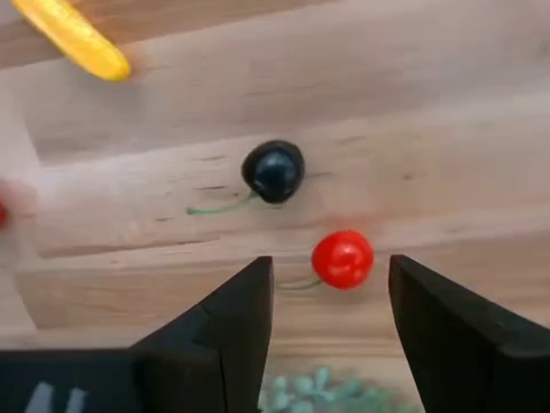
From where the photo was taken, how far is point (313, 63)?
142 millimetres

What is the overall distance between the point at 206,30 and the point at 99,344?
0.575 ft

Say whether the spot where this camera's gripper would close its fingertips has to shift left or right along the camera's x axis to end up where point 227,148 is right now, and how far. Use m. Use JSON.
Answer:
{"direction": "left", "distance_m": 0.038}

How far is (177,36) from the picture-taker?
0.15m

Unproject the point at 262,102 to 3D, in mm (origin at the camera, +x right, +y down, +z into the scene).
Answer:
(-5, -42, 151)

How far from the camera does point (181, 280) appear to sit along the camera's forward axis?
188mm

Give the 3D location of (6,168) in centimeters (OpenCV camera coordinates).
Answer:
(-12.6, -1.8, 18.1)

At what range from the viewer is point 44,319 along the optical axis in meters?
0.21

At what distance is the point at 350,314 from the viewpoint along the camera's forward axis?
0.18 metres

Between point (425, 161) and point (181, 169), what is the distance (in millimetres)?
104

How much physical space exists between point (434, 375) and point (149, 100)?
0.470 ft

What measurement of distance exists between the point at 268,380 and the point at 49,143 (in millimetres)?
160

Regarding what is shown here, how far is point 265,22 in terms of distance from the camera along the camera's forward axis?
14.0cm

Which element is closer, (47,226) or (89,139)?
(89,139)

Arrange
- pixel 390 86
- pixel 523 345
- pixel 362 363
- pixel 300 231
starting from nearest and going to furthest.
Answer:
pixel 523 345 → pixel 390 86 → pixel 300 231 → pixel 362 363

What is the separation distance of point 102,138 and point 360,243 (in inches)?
4.76

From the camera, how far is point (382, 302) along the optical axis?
0.570 feet

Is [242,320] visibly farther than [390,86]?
No

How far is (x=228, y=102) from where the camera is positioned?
153 millimetres

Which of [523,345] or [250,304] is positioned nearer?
[523,345]

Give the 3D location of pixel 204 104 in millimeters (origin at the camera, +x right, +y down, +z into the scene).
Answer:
(-29, -42, 155)

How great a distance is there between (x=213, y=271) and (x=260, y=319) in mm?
100

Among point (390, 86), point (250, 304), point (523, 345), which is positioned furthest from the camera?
point (390, 86)

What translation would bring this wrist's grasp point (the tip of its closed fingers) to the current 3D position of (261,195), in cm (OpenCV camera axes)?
(-2.3, -2.3, 3.5)

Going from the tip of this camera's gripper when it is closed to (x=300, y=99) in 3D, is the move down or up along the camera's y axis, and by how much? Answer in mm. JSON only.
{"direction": "up", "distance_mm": 61}

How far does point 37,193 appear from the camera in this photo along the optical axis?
18.3 cm

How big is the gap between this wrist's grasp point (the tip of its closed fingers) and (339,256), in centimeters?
4.4
